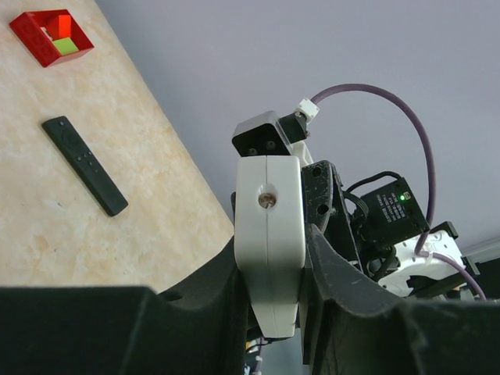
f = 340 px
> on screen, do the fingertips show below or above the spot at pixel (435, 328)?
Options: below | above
above
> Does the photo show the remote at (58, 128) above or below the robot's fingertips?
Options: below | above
above
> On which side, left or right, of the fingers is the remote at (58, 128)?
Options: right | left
left
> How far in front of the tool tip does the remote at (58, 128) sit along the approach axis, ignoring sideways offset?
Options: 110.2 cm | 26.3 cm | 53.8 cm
26.3 cm
